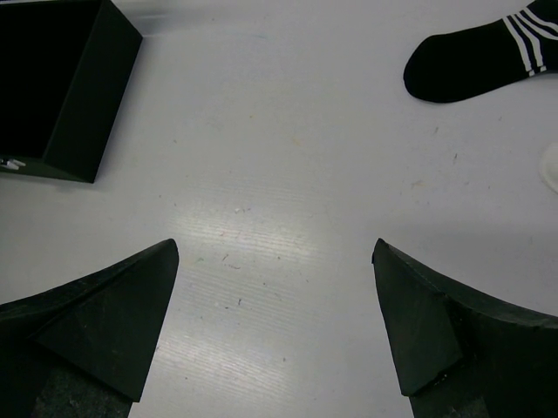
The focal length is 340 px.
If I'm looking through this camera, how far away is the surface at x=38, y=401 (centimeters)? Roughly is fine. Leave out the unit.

7

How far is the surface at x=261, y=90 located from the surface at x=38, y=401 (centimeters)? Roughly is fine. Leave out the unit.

41

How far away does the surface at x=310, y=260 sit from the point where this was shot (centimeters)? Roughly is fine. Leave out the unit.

36

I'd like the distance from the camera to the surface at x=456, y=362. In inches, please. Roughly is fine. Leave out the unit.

3

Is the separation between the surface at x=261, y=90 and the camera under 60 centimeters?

yes

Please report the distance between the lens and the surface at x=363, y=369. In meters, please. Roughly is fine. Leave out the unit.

0.32

